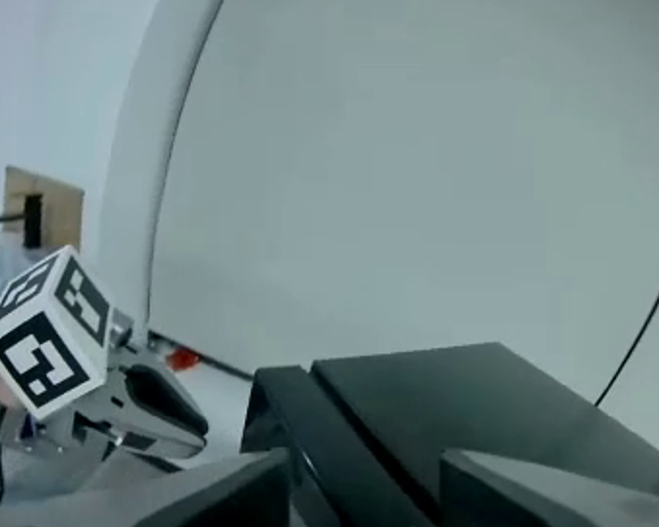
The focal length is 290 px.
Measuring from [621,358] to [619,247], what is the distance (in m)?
0.411

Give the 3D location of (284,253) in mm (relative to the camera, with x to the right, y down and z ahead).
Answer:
(-136, -31, 902)

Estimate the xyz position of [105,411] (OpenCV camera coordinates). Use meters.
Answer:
(-0.161, 0.097, 0.168)

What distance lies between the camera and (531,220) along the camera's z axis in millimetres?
728

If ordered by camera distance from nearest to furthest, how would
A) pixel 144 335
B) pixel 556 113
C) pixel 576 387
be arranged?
pixel 556 113 < pixel 576 387 < pixel 144 335

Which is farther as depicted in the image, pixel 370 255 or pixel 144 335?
pixel 144 335

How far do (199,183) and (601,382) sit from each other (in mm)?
1546

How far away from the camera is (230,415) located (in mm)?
984

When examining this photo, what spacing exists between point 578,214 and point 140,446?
41.34 inches

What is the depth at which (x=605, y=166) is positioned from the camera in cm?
64.7

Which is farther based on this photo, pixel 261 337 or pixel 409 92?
pixel 261 337

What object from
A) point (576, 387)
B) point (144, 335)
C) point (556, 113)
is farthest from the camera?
point (144, 335)

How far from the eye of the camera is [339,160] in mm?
820

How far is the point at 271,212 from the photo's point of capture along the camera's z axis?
2.918 feet

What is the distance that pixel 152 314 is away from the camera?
1.058m

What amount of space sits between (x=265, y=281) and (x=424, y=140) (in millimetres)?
623

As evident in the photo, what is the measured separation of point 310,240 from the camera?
87.7cm

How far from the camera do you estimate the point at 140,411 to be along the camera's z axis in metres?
0.192

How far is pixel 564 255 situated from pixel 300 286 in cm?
81.0

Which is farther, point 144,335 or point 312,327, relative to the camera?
point 144,335

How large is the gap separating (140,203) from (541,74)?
1259 millimetres

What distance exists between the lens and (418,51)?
0.720m

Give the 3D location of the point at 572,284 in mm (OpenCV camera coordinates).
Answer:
(736, 42, 726)
